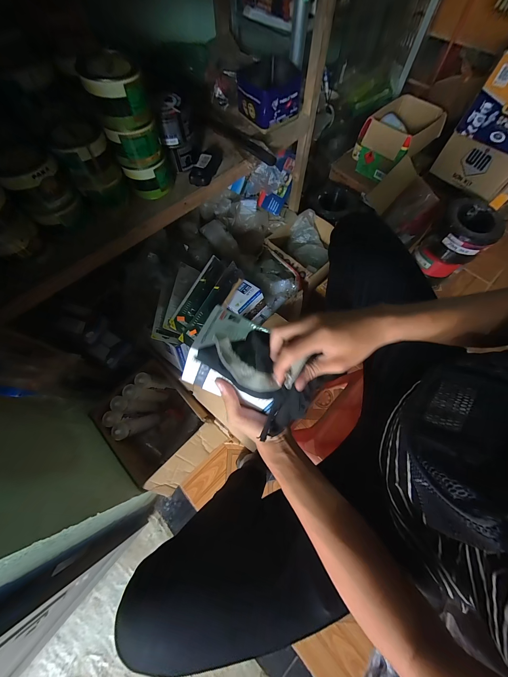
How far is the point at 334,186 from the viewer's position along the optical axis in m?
1.14

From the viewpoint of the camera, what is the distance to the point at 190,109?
669 millimetres

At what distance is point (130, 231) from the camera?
1.894 ft

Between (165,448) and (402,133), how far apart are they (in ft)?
4.70

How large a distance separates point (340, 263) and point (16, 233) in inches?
25.75

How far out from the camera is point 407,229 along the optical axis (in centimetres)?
107.7

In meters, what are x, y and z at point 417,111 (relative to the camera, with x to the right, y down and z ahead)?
(0.646, -0.902, 0.969)

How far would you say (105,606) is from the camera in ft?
2.52

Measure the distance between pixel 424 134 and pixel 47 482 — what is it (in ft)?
5.03

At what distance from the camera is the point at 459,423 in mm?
233

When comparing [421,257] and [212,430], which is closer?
[212,430]

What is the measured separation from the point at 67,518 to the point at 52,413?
266mm

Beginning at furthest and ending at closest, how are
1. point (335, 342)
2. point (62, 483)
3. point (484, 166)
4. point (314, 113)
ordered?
1. point (484, 166)
2. point (314, 113)
3. point (62, 483)
4. point (335, 342)

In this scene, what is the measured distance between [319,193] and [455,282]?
0.77 m

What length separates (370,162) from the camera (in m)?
1.05

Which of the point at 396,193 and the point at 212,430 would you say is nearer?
the point at 212,430

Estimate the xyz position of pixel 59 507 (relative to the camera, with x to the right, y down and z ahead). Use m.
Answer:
(-0.333, 0.290, 0.419)

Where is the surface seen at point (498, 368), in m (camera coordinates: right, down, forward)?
(0.240, 0.030, 0.240)

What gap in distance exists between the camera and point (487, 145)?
916mm

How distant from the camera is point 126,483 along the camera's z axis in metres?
0.62

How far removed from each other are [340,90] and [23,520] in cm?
155.0

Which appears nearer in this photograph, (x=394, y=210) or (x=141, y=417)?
(x=141, y=417)

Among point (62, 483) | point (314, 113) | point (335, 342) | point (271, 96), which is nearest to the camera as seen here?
point (335, 342)
